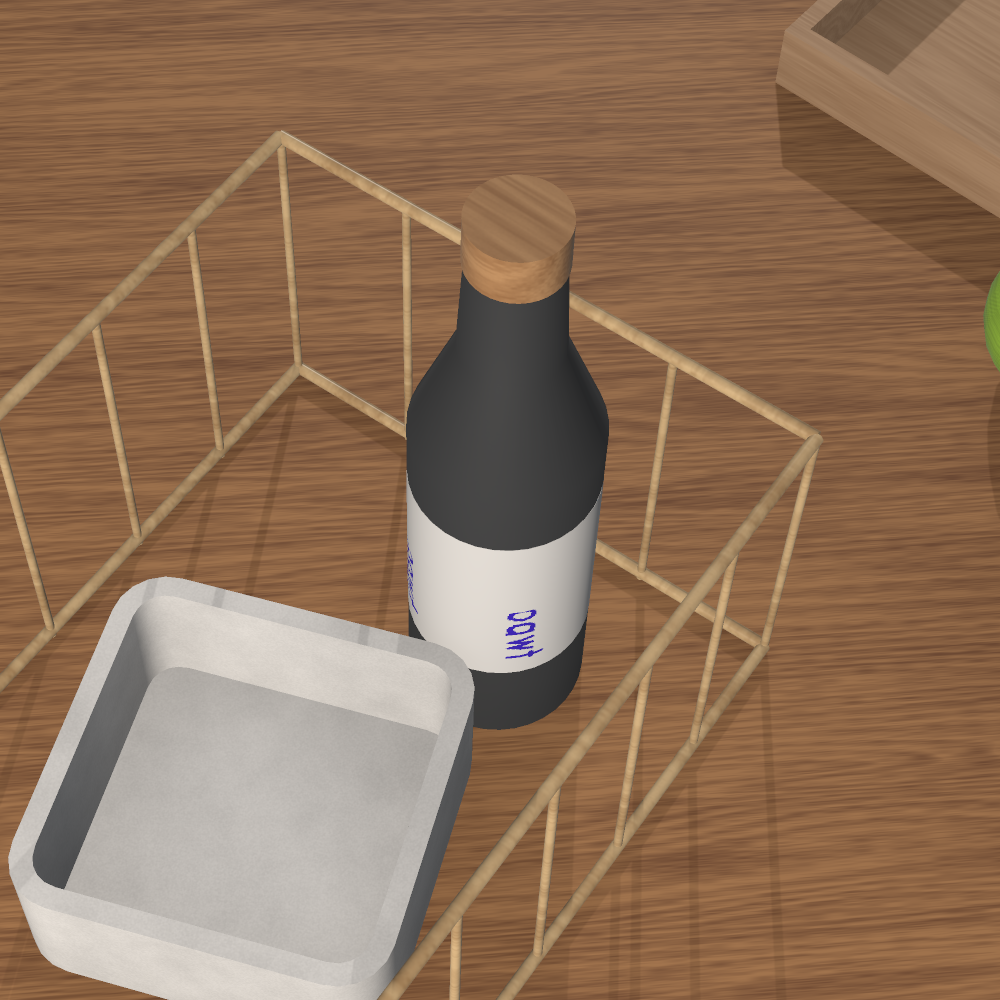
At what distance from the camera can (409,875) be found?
68.2cm

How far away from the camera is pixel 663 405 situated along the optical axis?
0.712m

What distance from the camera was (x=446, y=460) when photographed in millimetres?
648

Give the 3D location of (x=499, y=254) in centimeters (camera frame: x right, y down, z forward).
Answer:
(0.0, -6.3, 58.2)

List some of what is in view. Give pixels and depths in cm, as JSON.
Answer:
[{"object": "bottle", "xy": [508, 462], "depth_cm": 64.1}]

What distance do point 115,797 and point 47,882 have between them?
0.154 feet

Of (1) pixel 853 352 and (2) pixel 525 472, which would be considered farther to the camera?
(1) pixel 853 352

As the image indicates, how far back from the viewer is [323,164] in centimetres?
73.0

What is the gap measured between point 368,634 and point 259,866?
84mm

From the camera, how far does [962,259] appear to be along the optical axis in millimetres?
885

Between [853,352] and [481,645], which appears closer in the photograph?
[481,645]

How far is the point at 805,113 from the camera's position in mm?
924

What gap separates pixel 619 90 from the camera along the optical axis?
929mm

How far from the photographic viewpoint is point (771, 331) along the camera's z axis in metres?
0.862

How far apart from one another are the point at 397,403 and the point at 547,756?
0.155 meters

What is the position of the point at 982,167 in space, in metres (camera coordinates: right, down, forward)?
(0.189, -0.130, 0.884)

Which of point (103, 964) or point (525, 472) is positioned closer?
point (525, 472)

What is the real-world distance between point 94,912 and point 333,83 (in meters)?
0.392
